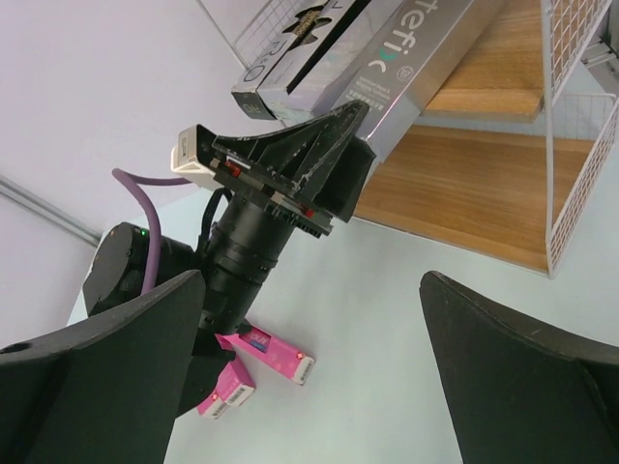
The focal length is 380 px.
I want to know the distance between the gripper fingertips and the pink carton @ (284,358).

36.9 cm

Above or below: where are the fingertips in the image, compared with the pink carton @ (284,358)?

above

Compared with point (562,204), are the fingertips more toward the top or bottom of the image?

bottom

